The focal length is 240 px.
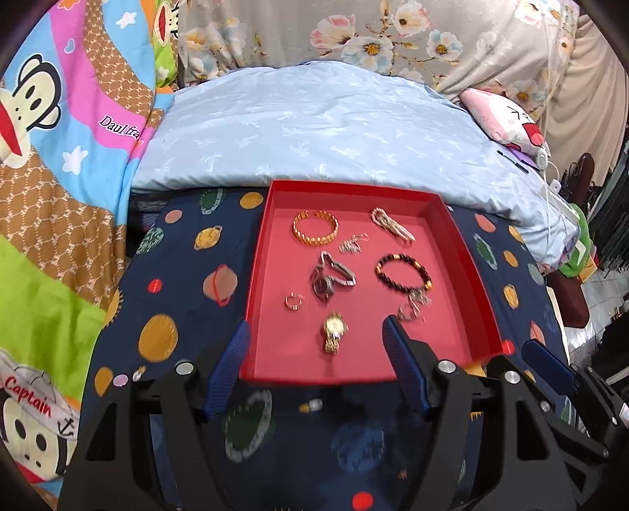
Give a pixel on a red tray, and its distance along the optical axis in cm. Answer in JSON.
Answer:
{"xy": [464, 253], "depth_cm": 25.2}

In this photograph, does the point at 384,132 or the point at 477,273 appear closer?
the point at 477,273

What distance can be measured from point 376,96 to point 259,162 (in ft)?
1.961

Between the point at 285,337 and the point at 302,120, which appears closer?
the point at 285,337

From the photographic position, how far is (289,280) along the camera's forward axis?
0.868 feet

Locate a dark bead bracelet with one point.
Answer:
(403, 271)

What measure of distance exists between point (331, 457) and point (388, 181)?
35.9cm

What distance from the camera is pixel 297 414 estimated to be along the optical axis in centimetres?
17.8

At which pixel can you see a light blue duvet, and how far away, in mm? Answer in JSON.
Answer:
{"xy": [322, 130], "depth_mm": 438}

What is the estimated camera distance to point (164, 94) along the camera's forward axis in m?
0.498

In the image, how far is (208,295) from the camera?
24.5 centimetres

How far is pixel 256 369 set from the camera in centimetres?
20.1

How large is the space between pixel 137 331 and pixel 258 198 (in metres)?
0.250

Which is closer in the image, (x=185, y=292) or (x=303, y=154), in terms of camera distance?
(x=185, y=292)

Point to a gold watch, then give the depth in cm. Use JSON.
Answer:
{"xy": [334, 330], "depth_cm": 21.6}

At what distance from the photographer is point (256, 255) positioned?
222 mm

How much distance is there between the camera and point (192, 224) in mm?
312

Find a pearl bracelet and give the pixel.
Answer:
[392, 228]

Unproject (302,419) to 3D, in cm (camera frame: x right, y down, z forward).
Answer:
(-1.1, 14.3, 17.6)

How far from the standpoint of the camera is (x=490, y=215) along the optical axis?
1.258 ft

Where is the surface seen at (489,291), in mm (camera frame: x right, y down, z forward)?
(244, 50, 272)

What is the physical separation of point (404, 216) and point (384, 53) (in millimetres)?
894

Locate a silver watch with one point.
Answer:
(329,275)
